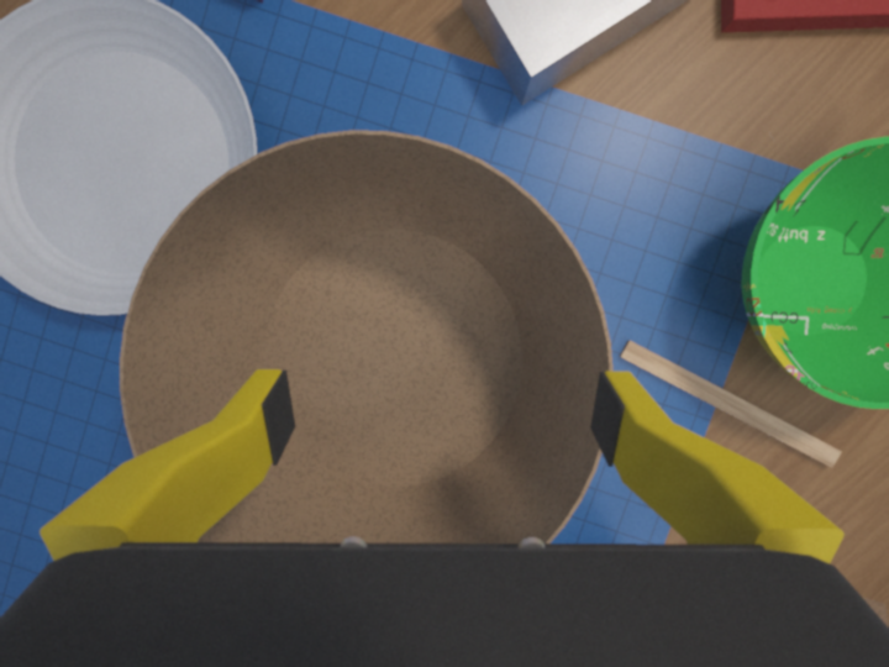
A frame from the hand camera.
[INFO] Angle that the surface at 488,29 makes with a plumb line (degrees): 0
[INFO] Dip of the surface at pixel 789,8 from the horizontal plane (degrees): 0
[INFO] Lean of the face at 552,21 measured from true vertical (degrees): 90
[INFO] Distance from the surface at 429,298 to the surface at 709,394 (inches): 6.8
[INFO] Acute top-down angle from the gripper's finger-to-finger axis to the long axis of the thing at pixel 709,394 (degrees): 27
